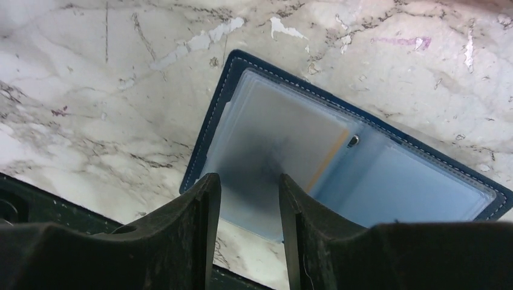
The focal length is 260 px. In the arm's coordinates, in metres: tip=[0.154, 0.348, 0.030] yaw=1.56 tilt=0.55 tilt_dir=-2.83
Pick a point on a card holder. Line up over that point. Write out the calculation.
Card holder: at (280, 128)
Going straight down, the gripper lands at: (252, 172)
Error right in the image ≈ 0.017 m
Error up in the image ≈ 0.029 m
Image right, in the arm's axes = (cos(yaw), sin(yaw)) = (cos(1.56), sin(1.56)) = (0.011, 1.000)
Image up, in the arm's axes = (-sin(yaw), cos(yaw)) = (-1.000, 0.011)
Move = error right · image right + error up · image up = 0.017 · (0.011, 1.000) + 0.029 · (-1.000, 0.011) = (-0.029, 0.017) m
Target = tip + move = (0.154, 0.348) + (-0.029, 0.017) = (0.125, 0.365) m
Length of the move = √((-0.029)² + 0.017²) = 0.034 m
Lined up before the move (within 0.02 m)? 0.034 ≥ 0.02, so no
